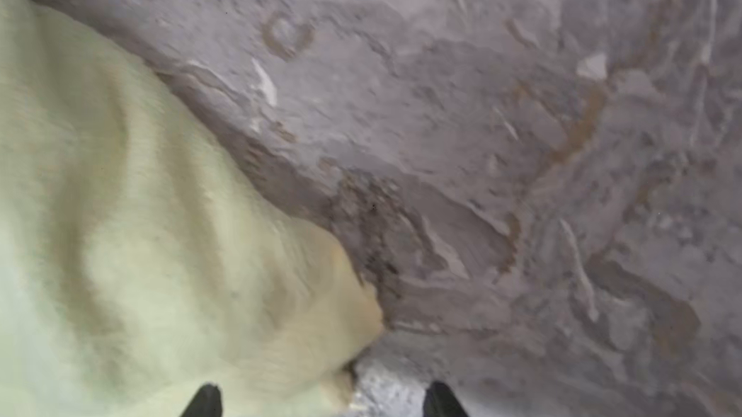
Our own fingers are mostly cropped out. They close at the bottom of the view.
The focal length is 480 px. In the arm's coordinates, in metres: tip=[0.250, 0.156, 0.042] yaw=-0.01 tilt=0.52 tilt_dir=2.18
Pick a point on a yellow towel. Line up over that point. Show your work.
Yellow towel: pixel (20, 255)
Spot straight below the gripper: (351, 347)
Error right in the picture ≈ -0.070 m
Error up in the picture ≈ 0.025 m
Picture right, in the arm's axes = (cos(yaw), sin(yaw)) = (cos(-0.01), sin(-0.01)) = (1.000, -0.010)
Picture up, in the arm's axes = (-sin(yaw), cos(yaw)) = (0.010, 1.000)
Move = error right × picture right + error up × picture up = -0.070 × (1.000, -0.010) + 0.025 × (0.010, 1.000) = (-0.070, 0.026) m
Target = tip + move = (0.250, 0.156) + (-0.070, 0.026) = (0.180, 0.182) m
Distance to move = √((-0.070)² + 0.026²) = 0.075 m
Lined up to begin with (within 0.02 m)? 0.075 ≥ 0.02, so no
